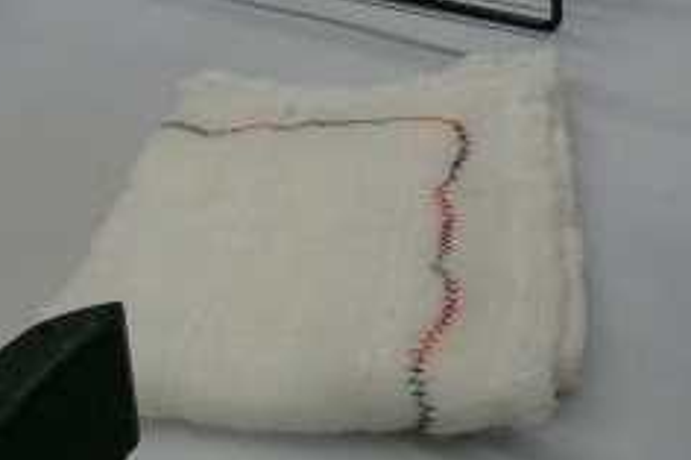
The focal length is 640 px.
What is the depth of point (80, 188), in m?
0.244
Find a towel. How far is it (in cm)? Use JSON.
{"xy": [335, 256], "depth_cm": 18.1}
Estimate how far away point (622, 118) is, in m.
0.206
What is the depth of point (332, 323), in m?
0.163
